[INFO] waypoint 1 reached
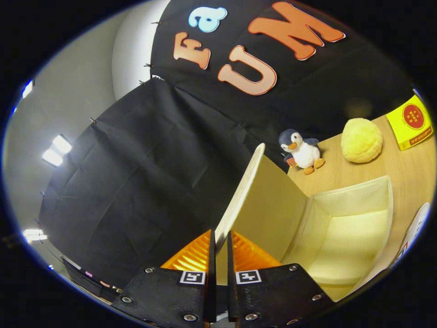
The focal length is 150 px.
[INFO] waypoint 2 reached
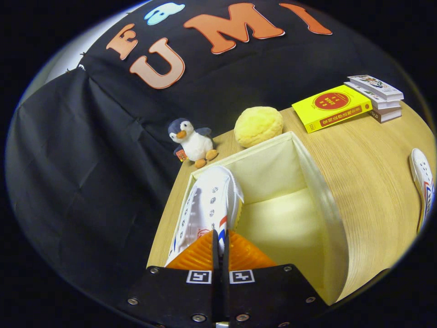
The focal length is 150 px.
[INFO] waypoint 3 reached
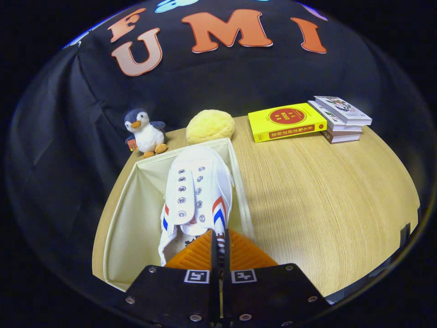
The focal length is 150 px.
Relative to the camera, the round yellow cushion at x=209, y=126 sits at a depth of 17.8 inches.
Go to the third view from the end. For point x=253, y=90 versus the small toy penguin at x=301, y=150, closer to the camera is the small toy penguin at x=301, y=150.
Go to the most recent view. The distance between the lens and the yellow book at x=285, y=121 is 17.9 inches.
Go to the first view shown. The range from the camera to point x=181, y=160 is 38.1 inches.
